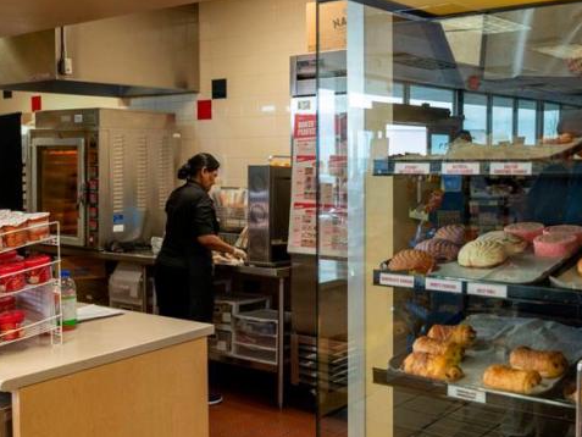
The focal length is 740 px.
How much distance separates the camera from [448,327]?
220 cm

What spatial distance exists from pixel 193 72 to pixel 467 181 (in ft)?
14.9

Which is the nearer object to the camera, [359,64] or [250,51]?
[359,64]

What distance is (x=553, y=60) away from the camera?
2.04 m

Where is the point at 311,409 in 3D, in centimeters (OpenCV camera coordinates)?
(13, 129, 510)

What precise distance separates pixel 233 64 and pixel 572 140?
4547mm

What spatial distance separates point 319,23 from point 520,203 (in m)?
0.78

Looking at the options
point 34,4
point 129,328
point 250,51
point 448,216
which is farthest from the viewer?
point 250,51

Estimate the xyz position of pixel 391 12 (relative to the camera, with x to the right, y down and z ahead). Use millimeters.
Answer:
(280, -579, 2086)

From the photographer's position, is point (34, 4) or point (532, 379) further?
point (34, 4)

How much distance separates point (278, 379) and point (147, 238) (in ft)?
6.40

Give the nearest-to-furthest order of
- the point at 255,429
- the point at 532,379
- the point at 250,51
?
the point at 532,379 < the point at 255,429 < the point at 250,51

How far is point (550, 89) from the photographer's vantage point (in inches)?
79.9

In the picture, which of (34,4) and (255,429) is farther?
(255,429)

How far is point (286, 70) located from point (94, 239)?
2083 mm

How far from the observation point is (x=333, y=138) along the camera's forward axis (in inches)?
79.6

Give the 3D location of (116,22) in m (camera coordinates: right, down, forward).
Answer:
(-1.45, -1.63, 6.03)

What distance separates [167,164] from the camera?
6516mm

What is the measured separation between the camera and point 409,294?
7.48 ft

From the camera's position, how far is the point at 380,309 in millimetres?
2263

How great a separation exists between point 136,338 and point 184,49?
12.9 feet

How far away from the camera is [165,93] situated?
6.59m

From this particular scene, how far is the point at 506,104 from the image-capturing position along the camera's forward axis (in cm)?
209
